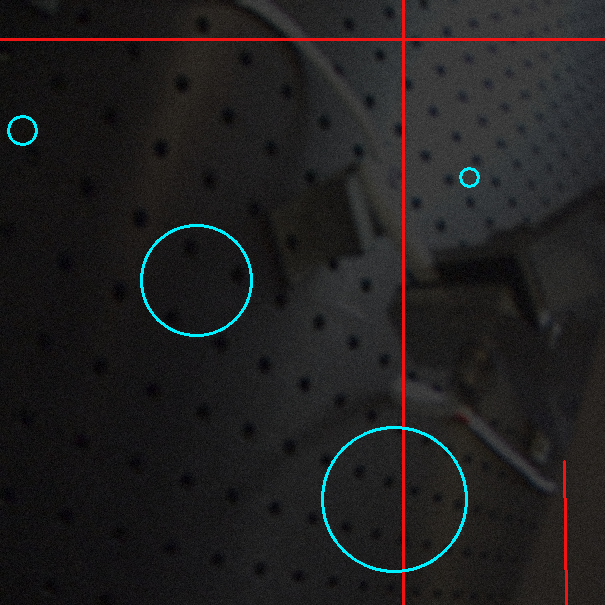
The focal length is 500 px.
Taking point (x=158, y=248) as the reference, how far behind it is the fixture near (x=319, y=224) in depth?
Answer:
0.036 metres
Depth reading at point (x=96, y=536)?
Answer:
0.189 metres
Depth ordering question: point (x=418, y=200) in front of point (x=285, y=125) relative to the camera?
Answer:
no
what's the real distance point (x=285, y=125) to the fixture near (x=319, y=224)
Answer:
0.040 metres
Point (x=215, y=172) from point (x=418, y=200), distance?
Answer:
0.133 metres
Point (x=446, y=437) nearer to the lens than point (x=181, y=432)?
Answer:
no
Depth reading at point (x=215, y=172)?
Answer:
0.218 metres
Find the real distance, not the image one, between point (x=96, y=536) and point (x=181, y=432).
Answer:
0.051 metres
